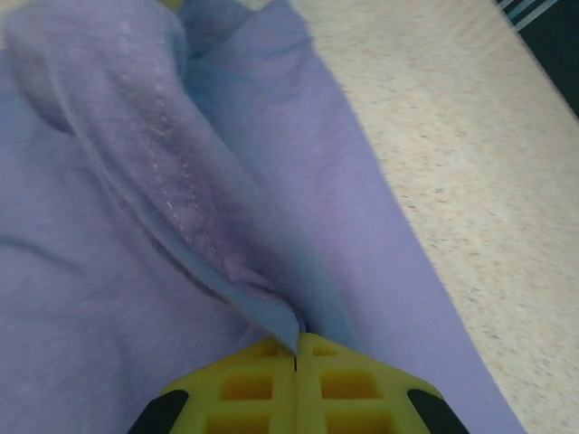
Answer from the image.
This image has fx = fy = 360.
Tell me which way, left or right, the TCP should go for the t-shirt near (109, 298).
left
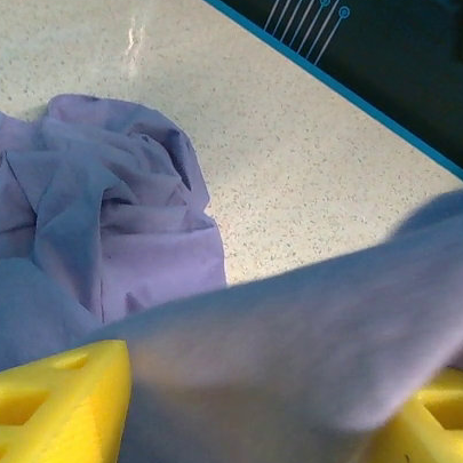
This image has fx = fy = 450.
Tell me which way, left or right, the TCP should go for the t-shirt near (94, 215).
left
